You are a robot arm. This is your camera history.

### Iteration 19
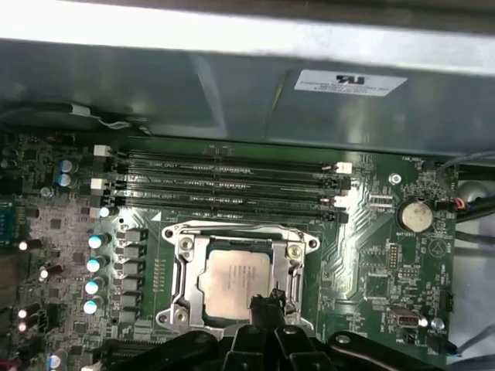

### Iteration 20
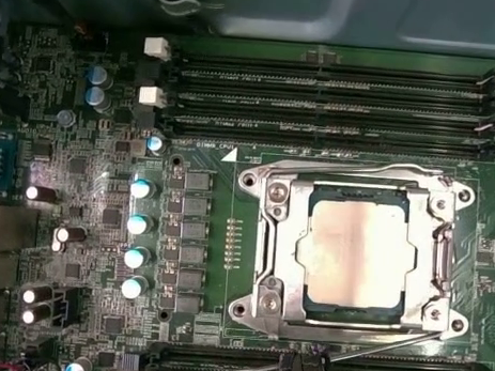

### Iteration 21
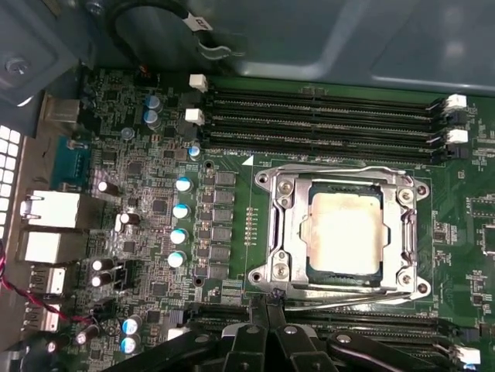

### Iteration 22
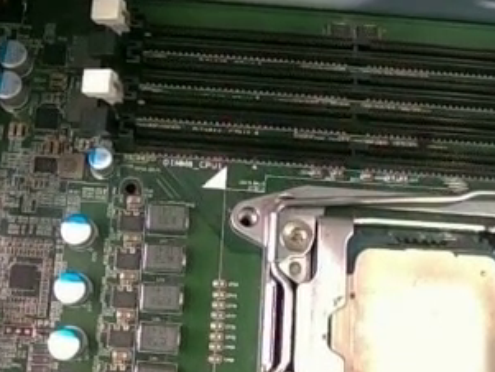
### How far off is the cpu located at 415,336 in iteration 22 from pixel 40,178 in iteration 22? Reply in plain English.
Measured in 3D, the distance from pixel 40,178 in iteration 22 to the cpu located at 415,336 in iteration 22 is 10.8 centimeters.

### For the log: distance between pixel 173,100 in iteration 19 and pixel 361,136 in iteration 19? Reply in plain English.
From pixel 173,100 in iteration 19 to pixel 361,136 in iteration 19 it is 9.9 centimeters.

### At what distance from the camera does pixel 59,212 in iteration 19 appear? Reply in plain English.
Relative to the camera, pixel 59,212 in iteration 19 sits at a depth of 20.1 centimeters.

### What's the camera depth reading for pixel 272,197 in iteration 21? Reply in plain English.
Seen from the camera, pixel 272,197 in iteration 21 lies at a depth of 17.5 centimeters.

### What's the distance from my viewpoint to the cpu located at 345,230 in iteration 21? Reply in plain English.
The image puts the cpu located at 345,230 in iteration 21 at a depth of 17.0 centimeters.

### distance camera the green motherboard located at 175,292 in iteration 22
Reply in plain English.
The distance between the camera and the green motherboard located at 175,292 in iteration 22 comes out to 16.6 centimeters.

